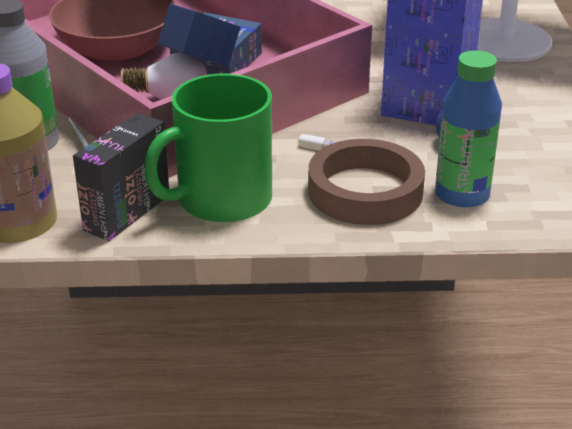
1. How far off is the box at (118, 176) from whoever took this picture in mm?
836 mm.
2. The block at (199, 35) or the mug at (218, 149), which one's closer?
The mug.
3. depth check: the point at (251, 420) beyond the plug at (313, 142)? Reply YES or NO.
YES.
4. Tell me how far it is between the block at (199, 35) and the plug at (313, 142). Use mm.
147 mm.
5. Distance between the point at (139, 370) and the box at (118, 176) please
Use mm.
1040 mm.
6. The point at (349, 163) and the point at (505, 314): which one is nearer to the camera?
The point at (349, 163).
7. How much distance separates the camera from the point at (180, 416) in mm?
1735 mm.
